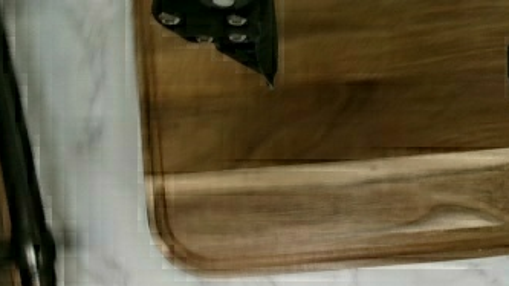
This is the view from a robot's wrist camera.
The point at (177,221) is 1.7 cm above the work surface.
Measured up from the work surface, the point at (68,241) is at 0.0 cm.
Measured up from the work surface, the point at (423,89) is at 2.1 cm.
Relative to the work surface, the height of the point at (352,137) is 2.0 cm.
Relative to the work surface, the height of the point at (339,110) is 2.0 cm.
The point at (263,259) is 1.6 cm above the work surface.
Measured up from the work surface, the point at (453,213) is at 1.6 cm.
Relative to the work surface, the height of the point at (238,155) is 1.8 cm.
